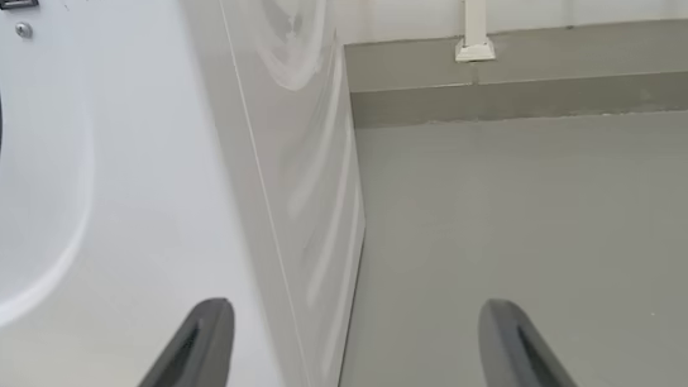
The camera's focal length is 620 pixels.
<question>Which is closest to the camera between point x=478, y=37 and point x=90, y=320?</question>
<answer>point x=90, y=320</answer>
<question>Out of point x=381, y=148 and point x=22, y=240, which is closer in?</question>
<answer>point x=22, y=240</answer>
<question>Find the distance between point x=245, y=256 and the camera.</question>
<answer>approximately 37.9 cm</answer>
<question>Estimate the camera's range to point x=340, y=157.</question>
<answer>approximately 68.7 cm</answer>
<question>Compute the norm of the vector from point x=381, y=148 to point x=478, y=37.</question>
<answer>approximately 26.2 cm</answer>
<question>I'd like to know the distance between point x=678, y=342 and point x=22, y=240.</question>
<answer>approximately 62.3 cm</answer>
